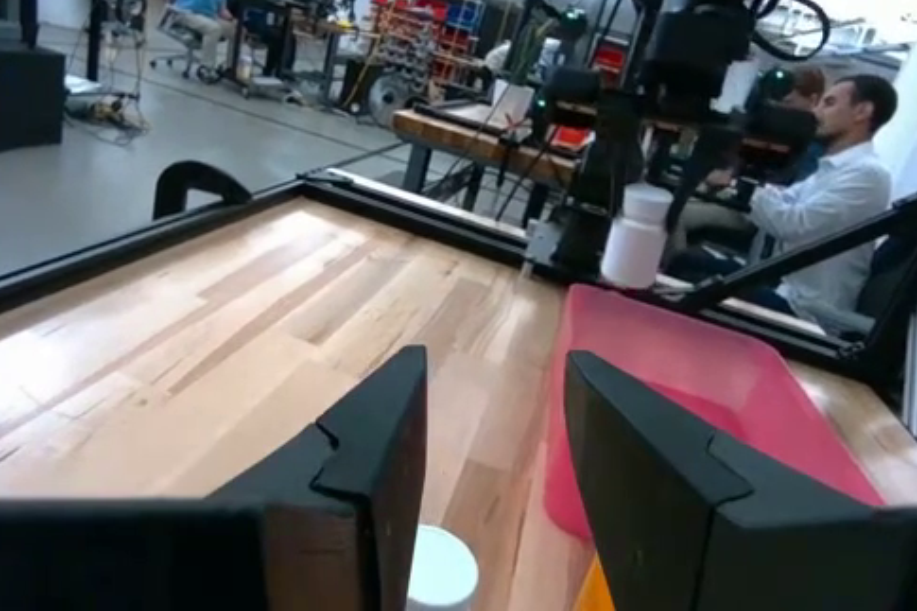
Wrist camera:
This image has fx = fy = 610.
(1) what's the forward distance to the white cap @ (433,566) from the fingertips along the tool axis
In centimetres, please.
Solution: 7.3 cm
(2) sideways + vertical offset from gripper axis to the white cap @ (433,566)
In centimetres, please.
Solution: 1.6 cm left / 11.6 cm down
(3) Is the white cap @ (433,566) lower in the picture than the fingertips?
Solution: yes
